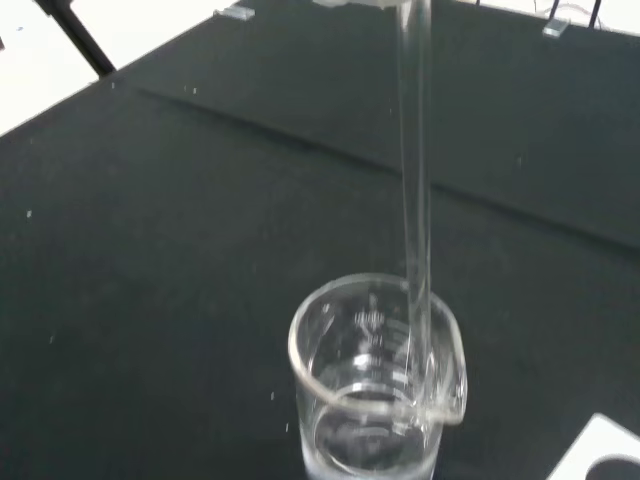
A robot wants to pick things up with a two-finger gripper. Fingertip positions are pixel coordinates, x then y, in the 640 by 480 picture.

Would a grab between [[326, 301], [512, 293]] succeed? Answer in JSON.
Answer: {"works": false, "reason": "slips"}

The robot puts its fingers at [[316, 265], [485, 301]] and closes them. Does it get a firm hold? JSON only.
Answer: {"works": false, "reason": "misses"}

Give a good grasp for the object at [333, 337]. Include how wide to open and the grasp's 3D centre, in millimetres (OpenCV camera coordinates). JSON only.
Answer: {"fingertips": [[268, 373], [477, 379]], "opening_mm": 89, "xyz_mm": [21, 58, 261]}

